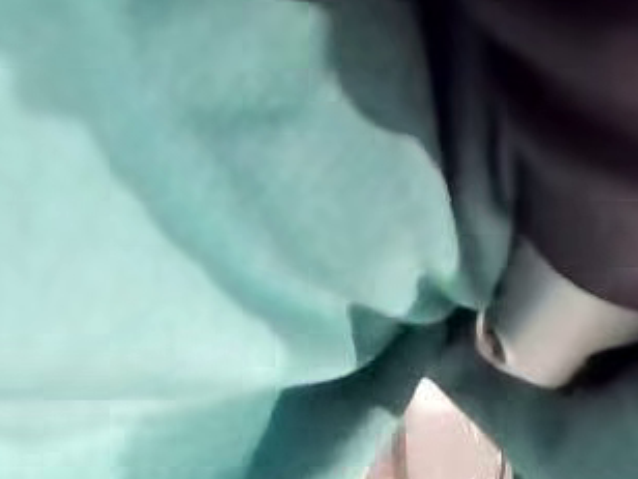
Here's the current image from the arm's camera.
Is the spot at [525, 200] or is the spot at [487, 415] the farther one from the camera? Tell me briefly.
The spot at [487, 415] is more distant.

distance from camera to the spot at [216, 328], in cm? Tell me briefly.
Somewhere near 6.8 cm.

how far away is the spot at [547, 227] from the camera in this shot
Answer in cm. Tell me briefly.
Somewhere near 6.2 cm.

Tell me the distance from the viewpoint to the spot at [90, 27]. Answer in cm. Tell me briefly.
5.7 cm from the camera.

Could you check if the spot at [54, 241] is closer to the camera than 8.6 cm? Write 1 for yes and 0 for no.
1

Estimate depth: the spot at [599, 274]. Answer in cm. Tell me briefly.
Roughly 6.1 cm from the viewpoint.

